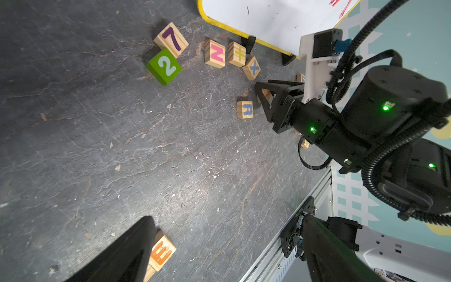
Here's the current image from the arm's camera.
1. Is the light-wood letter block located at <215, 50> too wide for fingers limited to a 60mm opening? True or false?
False.
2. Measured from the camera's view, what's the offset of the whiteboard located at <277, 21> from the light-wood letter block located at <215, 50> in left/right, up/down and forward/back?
Right: 106mm; up: 66mm; forward: 34mm.
